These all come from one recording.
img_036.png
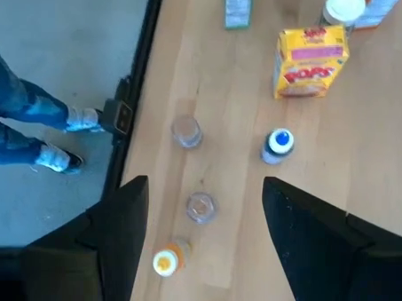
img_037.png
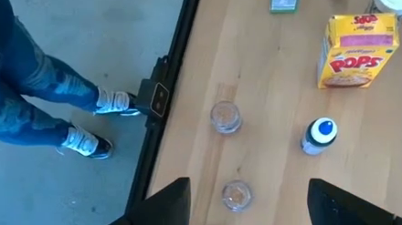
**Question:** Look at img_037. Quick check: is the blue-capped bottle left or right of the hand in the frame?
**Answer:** right

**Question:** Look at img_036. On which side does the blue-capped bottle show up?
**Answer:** right

